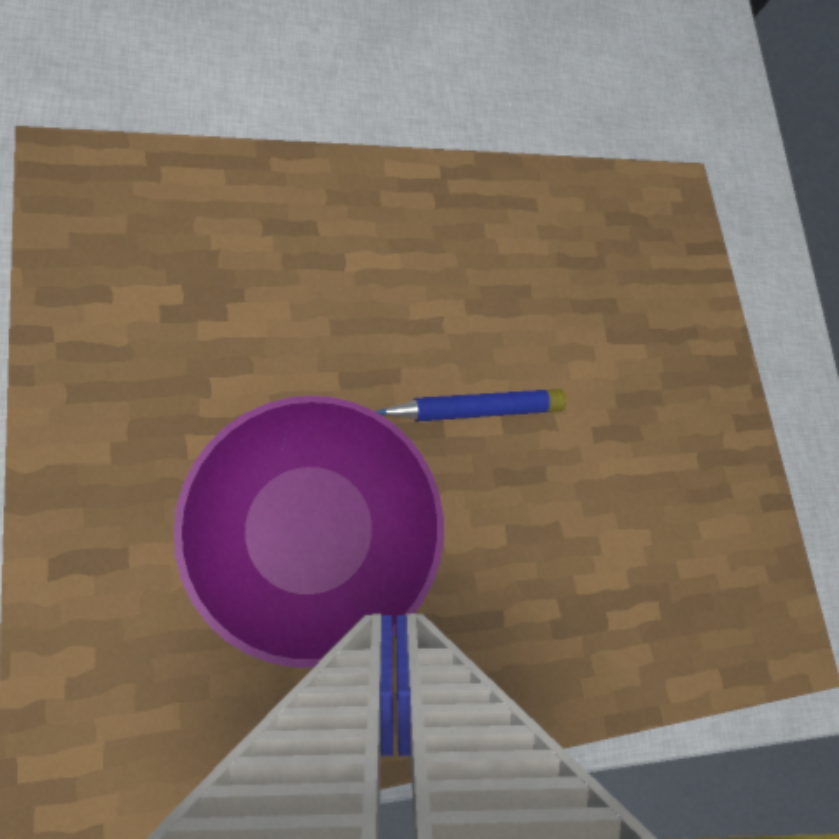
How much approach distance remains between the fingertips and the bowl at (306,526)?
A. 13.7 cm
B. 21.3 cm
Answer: A
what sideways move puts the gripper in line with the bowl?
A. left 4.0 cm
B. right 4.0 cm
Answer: A
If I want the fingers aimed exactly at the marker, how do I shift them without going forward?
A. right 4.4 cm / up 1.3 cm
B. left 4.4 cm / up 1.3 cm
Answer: A
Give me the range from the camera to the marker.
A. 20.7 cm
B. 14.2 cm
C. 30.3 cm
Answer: C
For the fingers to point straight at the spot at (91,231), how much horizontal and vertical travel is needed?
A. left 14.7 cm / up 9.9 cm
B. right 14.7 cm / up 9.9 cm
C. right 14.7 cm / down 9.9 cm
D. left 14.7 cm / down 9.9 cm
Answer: A
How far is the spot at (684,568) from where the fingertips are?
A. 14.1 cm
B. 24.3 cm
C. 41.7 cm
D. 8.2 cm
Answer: B
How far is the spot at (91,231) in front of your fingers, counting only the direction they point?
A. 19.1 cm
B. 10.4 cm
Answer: A
